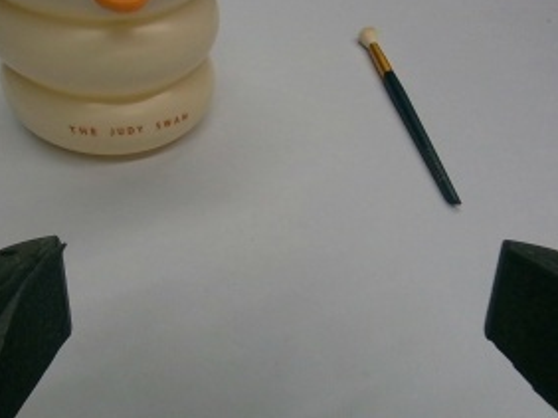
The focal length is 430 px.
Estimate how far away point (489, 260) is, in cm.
19.2
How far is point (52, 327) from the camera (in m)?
0.081
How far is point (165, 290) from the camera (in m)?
0.164
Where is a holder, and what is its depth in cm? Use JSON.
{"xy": [109, 78], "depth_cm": 16.7}
